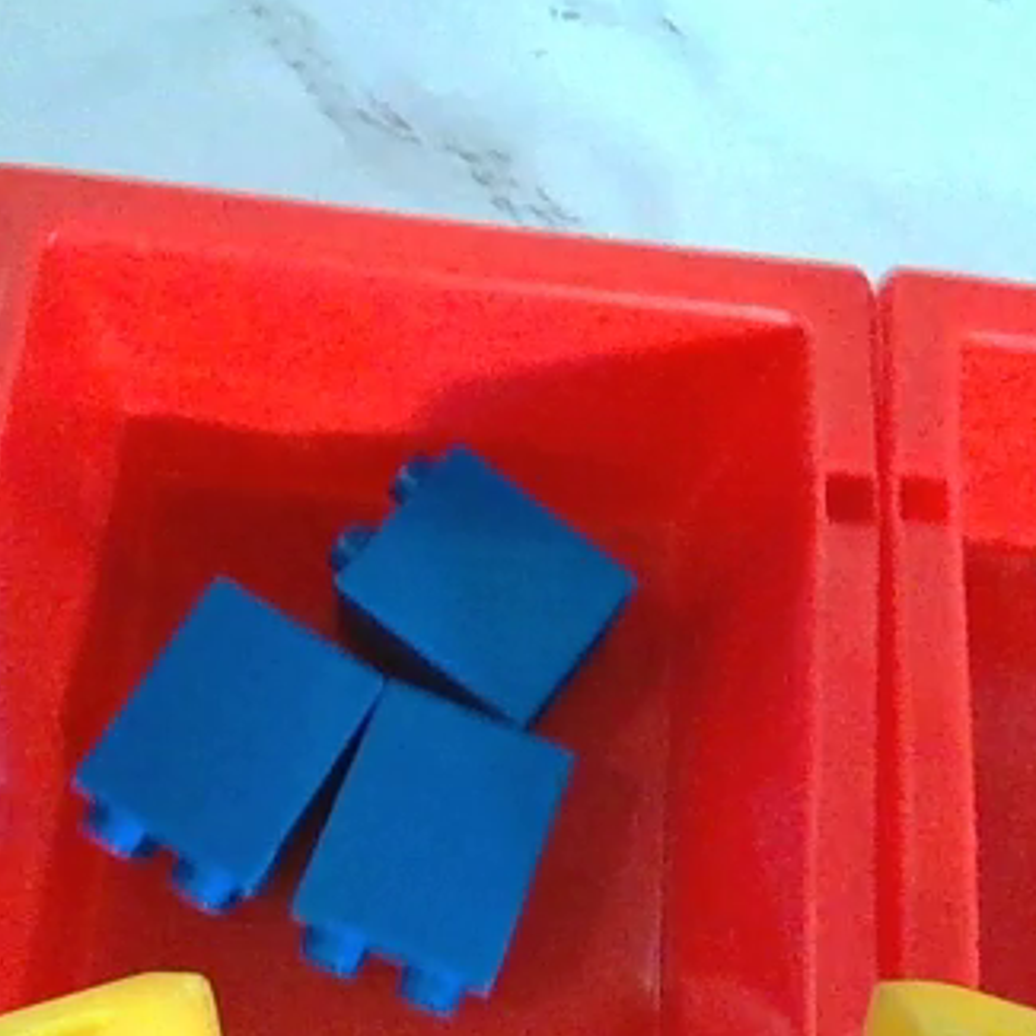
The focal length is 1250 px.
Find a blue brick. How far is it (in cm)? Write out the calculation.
Location: (425, 859)
Edges: (388, 956), (485, 717)
Apparent span = √((485 - 388)² + (956 - 717)²) = 258 px
Actual span ≈ 3.9 cm
Distance from the camera = focal length × actual span / apparent span = 1250 × 3.9 / 258 = 18.9 cm
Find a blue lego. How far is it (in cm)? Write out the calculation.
Location: (482, 597)
Edges: (384, 523), (574, 667)
Apparent span = √((574 - 384)² + (667 - 523)²) = 238 px
Actual span ≈ 3.9 cm
Distance from the camera = focal length × actual span / apparent span = 1250 × 3.9 / 238 = 20.5 cm
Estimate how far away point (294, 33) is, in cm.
26.4
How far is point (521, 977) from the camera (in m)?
0.216
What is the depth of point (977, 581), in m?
0.242
